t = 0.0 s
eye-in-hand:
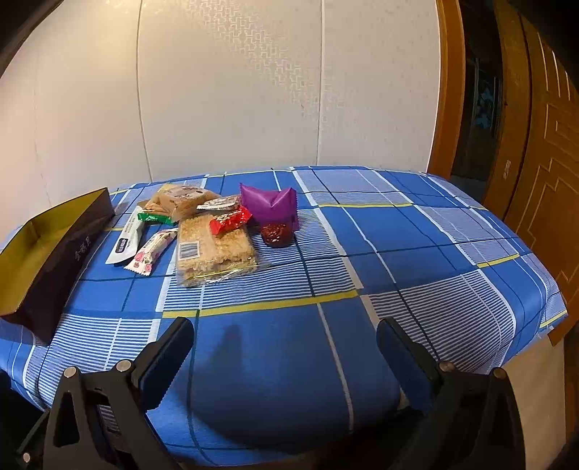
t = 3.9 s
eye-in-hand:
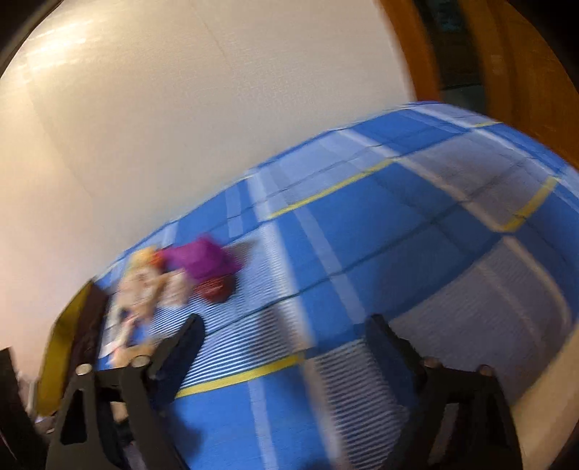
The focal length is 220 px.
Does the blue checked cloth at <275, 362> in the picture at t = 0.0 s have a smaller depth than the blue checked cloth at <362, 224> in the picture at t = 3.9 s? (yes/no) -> yes
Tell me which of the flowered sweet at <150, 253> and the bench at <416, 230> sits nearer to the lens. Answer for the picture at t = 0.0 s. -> the flowered sweet
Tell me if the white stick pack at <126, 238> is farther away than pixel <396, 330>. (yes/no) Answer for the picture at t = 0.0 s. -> yes
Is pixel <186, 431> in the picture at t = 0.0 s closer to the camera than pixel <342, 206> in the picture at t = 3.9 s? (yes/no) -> yes
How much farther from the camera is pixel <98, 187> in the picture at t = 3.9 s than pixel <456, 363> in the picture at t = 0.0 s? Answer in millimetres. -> 220 mm
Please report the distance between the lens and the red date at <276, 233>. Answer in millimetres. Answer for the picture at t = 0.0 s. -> 213 mm
